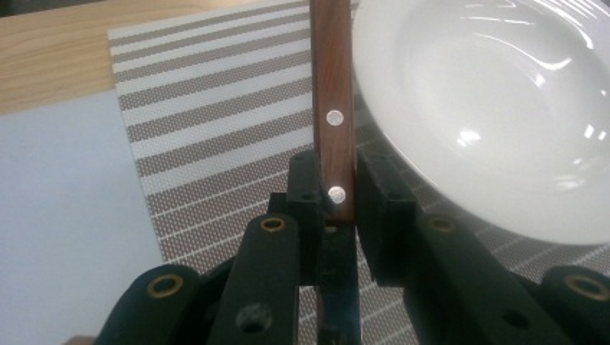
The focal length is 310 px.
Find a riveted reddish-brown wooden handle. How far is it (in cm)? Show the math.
Location: (333, 108)
Edges: (314, 112), (353, 111)
Size in the image = √((353 - 314)² + (112 - 111)²) = 39 px
Real size ≈ 1.3 cm
Distance = focal length × real size / size in the image = 310 × 1.3 / 39 = 10.3 cm
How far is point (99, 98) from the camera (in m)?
0.188
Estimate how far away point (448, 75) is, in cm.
22.1
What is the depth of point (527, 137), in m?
0.207
